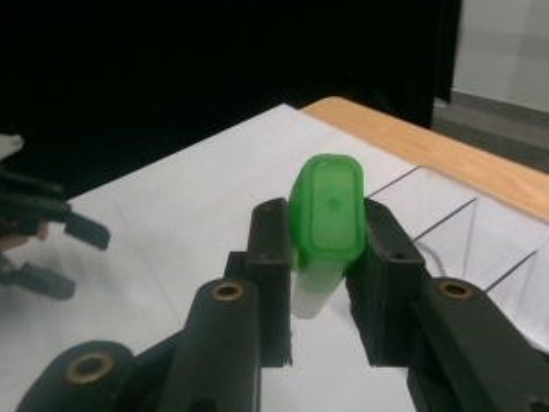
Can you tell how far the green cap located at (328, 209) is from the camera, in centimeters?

8.8 cm.

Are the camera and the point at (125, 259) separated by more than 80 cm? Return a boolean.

False

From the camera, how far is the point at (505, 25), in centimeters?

153.2 cm.

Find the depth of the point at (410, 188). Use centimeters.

26.3 cm.

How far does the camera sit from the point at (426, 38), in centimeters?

130.7 cm.

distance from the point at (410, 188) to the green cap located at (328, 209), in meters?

0.194 m.

